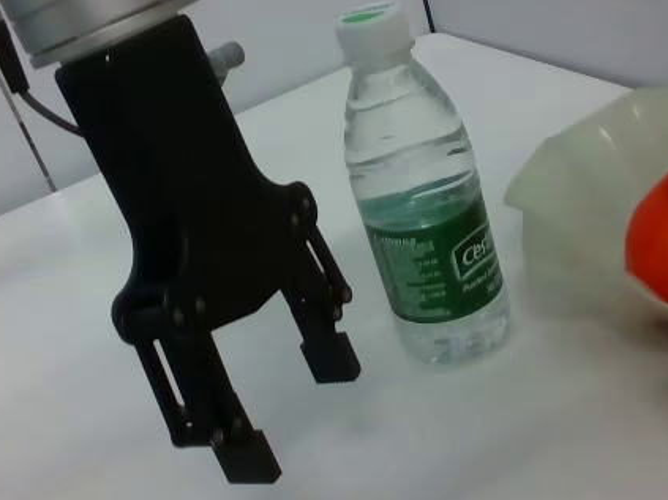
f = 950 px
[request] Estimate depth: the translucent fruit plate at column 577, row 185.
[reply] It's 52.2 centimetres away.
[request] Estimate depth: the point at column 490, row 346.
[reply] It's 47.7 centimetres away.
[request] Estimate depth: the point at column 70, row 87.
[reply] It's 30.7 centimetres away.
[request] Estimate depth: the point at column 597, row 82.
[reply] It's 72.8 centimetres away.
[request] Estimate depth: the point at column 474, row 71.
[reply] It's 82.4 centimetres away.
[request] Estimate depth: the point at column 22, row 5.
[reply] It's 29.7 centimetres away.
